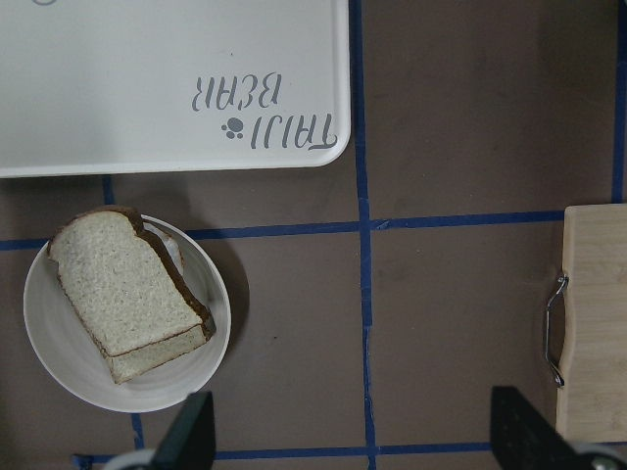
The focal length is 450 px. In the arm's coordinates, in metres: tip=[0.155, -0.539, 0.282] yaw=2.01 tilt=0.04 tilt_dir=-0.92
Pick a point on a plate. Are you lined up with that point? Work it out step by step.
Plate: at (62, 343)
Spot straight below the gripper: (339, 265)
Error right in the picture: about -0.280 m
Error up in the picture: about -0.075 m
Picture right, in the arm's axes = (cos(yaw), sin(yaw)) = (cos(2.01), sin(2.01)) = (-0.425, 0.905)
Picture up, in the arm's axes = (-sin(yaw), cos(yaw)) = (-0.905, -0.425)
Move = error right * picture right + error up * picture up = -0.280 * (-0.425, 0.905) + (-0.075) * (-0.905, -0.425) = (0.187, -0.222) m
Goal = tip + move = (0.155, -0.539) + (0.187, -0.222) = (0.342, -0.761) m
Length of the move = sqrt(0.187^2 + (-0.222)^2) = 0.290 m
Lined up (within 0.02 m)? 0.290 >= 0.02, so no
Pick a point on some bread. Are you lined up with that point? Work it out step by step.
Bread: at (120, 279)
Spot straight below the gripper: (339, 265)
Error right in the picture: about -0.202 m
Error up in the picture: about -0.004 m
Picture right, in the arm's axes = (cos(yaw), sin(yaw)) = (cos(2.01), sin(2.01)) = (-0.425, 0.905)
Picture up, in the arm's axes = (-sin(yaw), cos(yaw)) = (-0.905, -0.425)
Move = error right * picture right + error up * picture up = -0.202 * (-0.425, 0.905) + (-0.004) * (-0.905, -0.425) = (0.089, -0.181) m
Goal = tip + move = (0.155, -0.539) + (0.089, -0.181) = (0.244, -0.720) m
Length of the move = sqrt(0.089^2 + (-0.181)^2) = 0.202 m
Lined up (within 0.02 m)? 0.202 >= 0.02, so no
